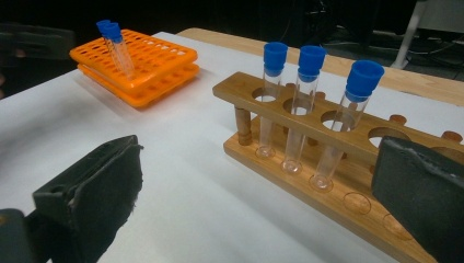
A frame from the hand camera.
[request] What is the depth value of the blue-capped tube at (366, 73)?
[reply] Approximately 5.0 in.
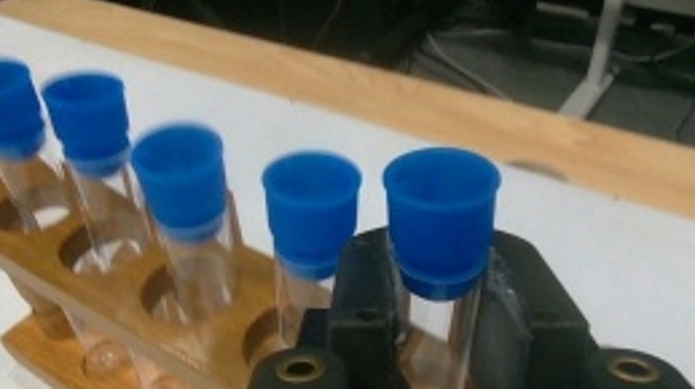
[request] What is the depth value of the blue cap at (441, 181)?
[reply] Approximately 2.9 in.
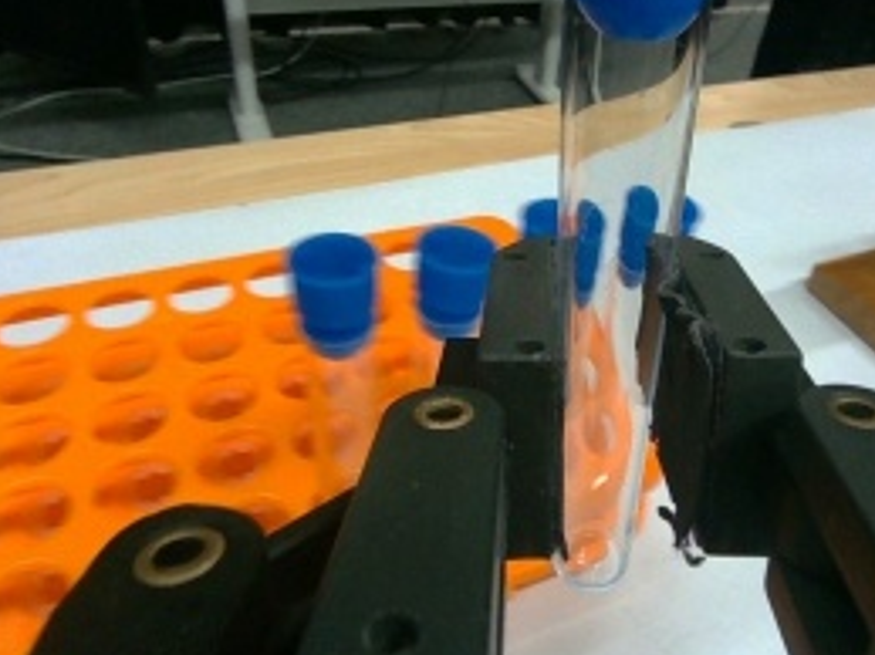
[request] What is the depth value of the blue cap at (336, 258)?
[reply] Approximately 5.2 in.
